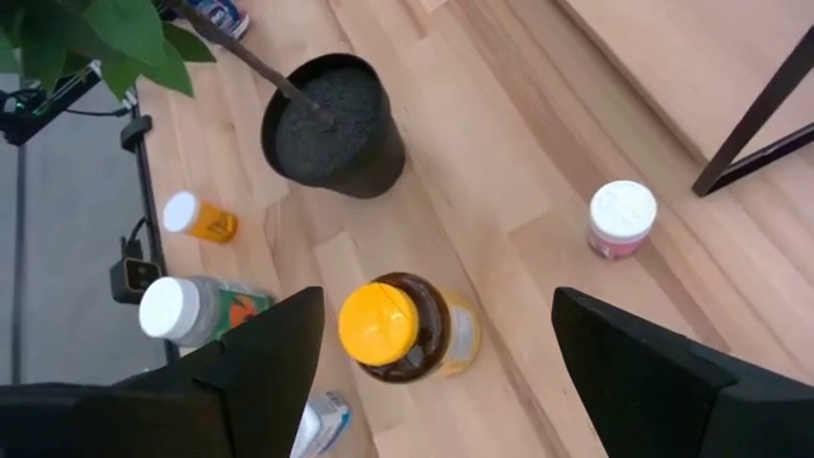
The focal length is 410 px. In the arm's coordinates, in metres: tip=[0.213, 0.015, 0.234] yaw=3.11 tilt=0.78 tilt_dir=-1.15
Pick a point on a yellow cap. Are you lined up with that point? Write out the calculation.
Yellow cap: pixel (377, 313)
Going straight down, the gripper lands at: (542, 346)
Gap right in the image ≈ -0.076 m
Gap up in the image ≈ 0.014 m
Image right, in the arm's axes = (cos(yaw), sin(yaw)) = (cos(3.11), sin(3.11)) = (-1.000, 0.032)
Image up, in the arm's axes = (-sin(yaw), cos(yaw)) = (-0.032, -1.000)
Move = gap right · image right + gap up · image up = -0.076 · (-1.000, 0.032) + 0.014 · (-0.032, -1.000) = (0.076, -0.016) m
Goal = tip + move = (0.213, 0.015) + (0.076, -0.016) = (0.289, -0.001) m
Distance to move = √(0.076² + (-0.016)²) = 0.078 m
Lined up (within 0.02 m)? 0.078 ≥ 0.02, so no
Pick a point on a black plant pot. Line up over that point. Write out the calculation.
Black plant pot: pixel (358, 169)
Going straight down, the gripper lands at: (542, 346)
Gap right in the image ≈ -0.124 m
Gap up in the image ≈ 0.140 m
Image right, in the arm's axes = (cos(yaw), sin(yaw)) = (cos(3.11), sin(3.11)) = (-1.000, 0.032)
Image up, in the arm's axes = (-sin(yaw), cos(yaw)) = (-0.032, -1.000)
Move = gap right · image right + gap up · image up = -0.124 · (-1.000, 0.032) + 0.140 · (-0.032, -1.000) = (0.120, -0.144) m
Goal = tip + move = (0.213, 0.015) + (0.120, -0.144) = (0.333, -0.129) m
Distance to move = √(0.120² + (-0.144)²) = 0.187 m
Already lined up (within 0.02 m)? 0.187 ≥ 0.02, so no
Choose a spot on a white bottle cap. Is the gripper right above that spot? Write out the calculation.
White bottle cap: pixel (171, 299)
Going straight down, the gripper lands at: (542, 346)
Gap right in the image ≈ -0.275 m
Gap up in the image ≈ 0.036 m
Image right, in the arm's axes = (cos(yaw), sin(yaw)) = (cos(3.11), sin(3.11)) = (-1.000, 0.032)
Image up, in the arm's axes = (-sin(yaw), cos(yaw)) = (-0.032, -1.000)
Move = gap right · image right + gap up · image up = -0.275 · (-1.000, 0.032) + 0.036 · (-0.032, -1.000) = (0.274, -0.045) m
Goal = tip + move = (0.213, 0.015) + (0.274, -0.045) = (0.487, -0.030) m
Distance to move = √(0.274² + (-0.045)²) = 0.278 m
Lined up (within 0.02 m)? 0.278 ≥ 0.02, so no
